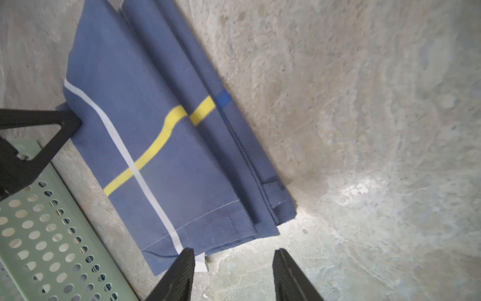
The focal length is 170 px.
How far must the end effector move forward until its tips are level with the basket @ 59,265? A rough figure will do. Estimated 3 inches.
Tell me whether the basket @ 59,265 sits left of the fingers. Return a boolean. True
